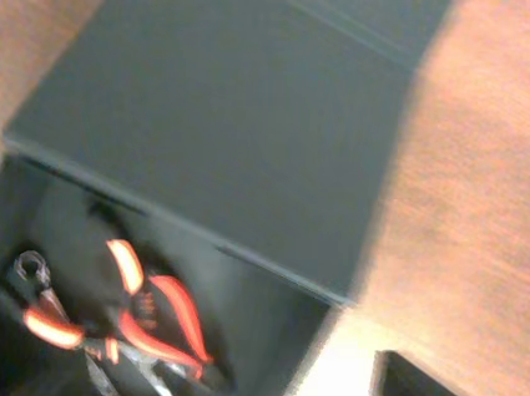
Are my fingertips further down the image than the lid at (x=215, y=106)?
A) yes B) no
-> A
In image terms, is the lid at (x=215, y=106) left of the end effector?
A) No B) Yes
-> B
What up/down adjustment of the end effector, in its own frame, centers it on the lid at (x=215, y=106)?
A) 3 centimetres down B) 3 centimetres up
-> B
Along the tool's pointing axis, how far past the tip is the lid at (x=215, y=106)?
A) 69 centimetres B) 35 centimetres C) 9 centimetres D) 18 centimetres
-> D
